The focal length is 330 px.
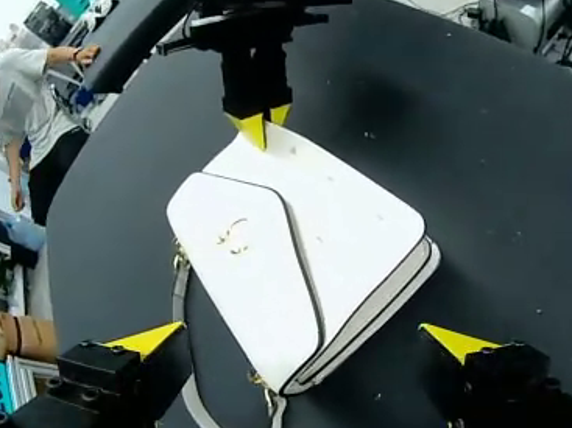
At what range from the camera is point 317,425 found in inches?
7.79

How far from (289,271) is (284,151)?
3.78 inches

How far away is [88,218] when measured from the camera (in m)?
0.489

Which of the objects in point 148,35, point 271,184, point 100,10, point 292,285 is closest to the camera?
point 292,285

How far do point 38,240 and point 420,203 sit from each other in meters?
3.904

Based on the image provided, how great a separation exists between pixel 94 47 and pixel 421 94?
4.172 ft

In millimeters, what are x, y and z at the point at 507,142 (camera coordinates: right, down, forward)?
(160, -53, 197)

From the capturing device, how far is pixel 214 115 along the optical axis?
1.262 feet

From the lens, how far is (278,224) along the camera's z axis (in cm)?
21.4

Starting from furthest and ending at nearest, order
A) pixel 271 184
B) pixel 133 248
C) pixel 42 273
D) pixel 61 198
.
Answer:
pixel 42 273
pixel 61 198
pixel 133 248
pixel 271 184

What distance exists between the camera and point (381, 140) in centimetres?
25.3

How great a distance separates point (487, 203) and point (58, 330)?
61.8cm

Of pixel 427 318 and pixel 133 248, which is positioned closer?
pixel 427 318

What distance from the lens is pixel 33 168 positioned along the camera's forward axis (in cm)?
125.2

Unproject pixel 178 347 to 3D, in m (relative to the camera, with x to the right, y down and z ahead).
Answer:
(-0.036, 0.044, 0.099)

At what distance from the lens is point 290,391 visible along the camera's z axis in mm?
188

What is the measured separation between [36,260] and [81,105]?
6.292ft

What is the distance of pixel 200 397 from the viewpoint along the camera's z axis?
255 mm

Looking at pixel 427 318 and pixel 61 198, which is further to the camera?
pixel 61 198

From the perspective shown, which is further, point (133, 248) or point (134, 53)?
point (134, 53)

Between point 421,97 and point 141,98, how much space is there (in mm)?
497

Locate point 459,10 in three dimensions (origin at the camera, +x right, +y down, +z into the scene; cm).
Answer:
(80.8, -97.8, 119.0)

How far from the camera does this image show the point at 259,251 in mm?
214
